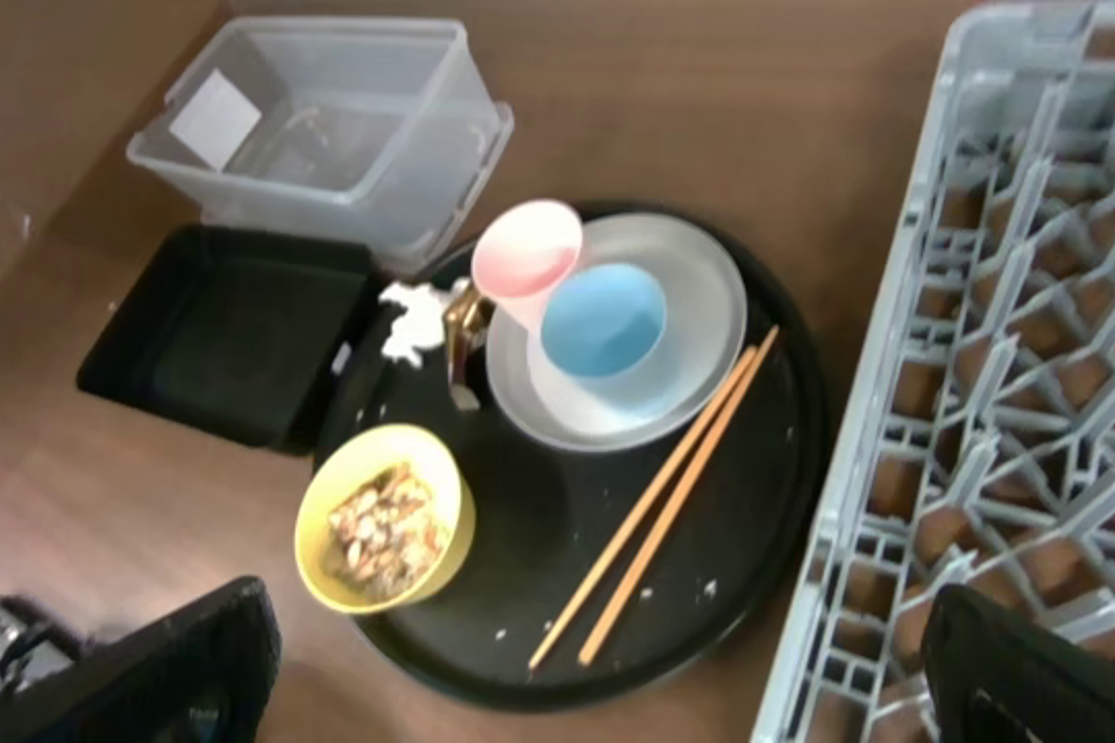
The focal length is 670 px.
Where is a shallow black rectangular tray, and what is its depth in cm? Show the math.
Location: (250, 302)
Endpoints: (197, 426), (261, 234)
Size in the image = sqrt((261 - 197)^2 + (426 - 234)^2) = 202 px
Physical size: about 18.8 cm
Depth = focal length * physical size / size in the image = 670 * 18.8 / 202 = 62.4 cm
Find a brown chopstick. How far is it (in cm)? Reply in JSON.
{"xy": [663, 525], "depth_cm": 40.7}
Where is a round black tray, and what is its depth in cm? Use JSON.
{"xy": [552, 496], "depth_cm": 44.5}
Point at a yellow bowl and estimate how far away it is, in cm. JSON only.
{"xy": [393, 444], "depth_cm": 46.3}
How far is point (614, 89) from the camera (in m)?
0.611
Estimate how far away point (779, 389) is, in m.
0.427
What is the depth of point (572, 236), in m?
0.425
